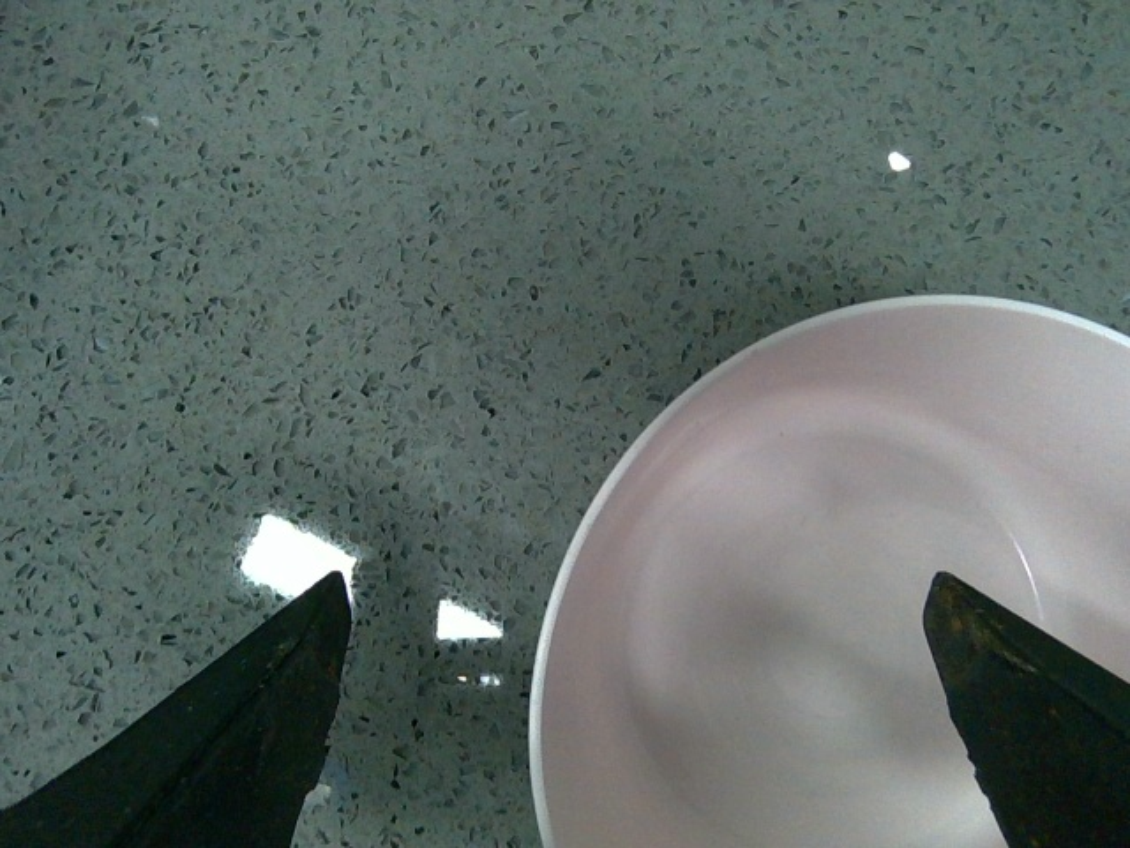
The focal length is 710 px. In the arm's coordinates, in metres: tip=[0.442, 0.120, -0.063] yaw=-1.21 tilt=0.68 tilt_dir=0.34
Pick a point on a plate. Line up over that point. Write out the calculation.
Plate: at (738, 689)
Spot straight below the gripper: (603, 578)
Error right in the image: about 0.026 m
Error up in the image: about -0.022 m
Image right, in the arm's axes = (cos(yaw), sin(yaw)) = (cos(-1.21), sin(-1.21)) = (0.353, -0.936)
Image up, in the arm's axes = (-sin(yaw), cos(yaw)) = (0.936, 0.353)
Move = error right * image right + error up * image up = 0.026 * (0.353, -0.936) + (-0.022) * (0.936, 0.353) = (-0.011, -0.032) m
Goal = tip + move = (0.442, 0.120) + (-0.011, -0.032) = (0.431, 0.088) m
Distance to move = sqrt((-0.011)^2 + (-0.032)^2) = 0.034 m
Lined up before the move (within 0.02 m)? 0.034 >= 0.02, so no
